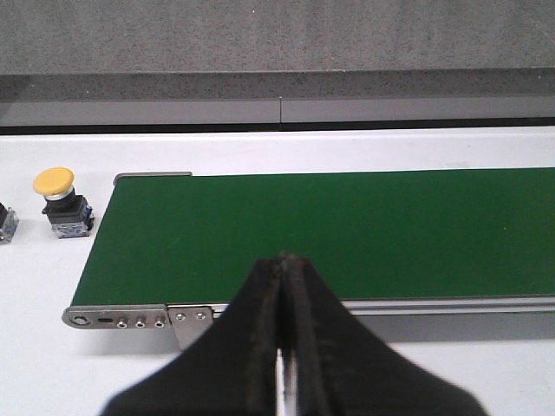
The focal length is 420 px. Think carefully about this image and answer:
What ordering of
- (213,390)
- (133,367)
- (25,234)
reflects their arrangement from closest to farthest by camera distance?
(213,390), (133,367), (25,234)

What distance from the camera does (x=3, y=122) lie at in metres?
0.599

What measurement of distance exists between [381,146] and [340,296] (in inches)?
11.76

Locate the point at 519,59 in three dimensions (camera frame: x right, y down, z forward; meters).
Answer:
(0.313, -0.168, 0.555)

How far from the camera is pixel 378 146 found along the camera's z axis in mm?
581

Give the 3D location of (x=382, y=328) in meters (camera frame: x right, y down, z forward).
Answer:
(0.096, 0.128, 0.391)

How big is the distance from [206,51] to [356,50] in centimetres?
20.2

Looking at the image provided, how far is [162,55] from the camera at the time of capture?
56.6 cm

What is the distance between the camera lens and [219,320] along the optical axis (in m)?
0.083

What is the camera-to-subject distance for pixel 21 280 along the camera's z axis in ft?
1.411

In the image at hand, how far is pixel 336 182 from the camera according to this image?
0.430 meters

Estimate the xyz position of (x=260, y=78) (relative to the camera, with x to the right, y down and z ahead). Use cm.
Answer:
(-2.2, -14.1, 54.2)

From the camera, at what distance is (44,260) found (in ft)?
1.470

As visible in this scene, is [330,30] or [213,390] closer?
[213,390]

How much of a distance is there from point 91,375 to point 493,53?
23.35 inches

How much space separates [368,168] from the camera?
1.796 ft

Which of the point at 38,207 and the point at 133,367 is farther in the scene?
the point at 38,207

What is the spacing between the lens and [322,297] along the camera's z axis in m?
0.092

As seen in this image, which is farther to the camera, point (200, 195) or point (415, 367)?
point (200, 195)

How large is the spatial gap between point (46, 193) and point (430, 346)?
0.387 meters

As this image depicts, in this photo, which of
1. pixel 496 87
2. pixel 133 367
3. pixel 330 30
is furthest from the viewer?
pixel 330 30

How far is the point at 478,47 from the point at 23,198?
614mm

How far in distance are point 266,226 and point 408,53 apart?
336mm
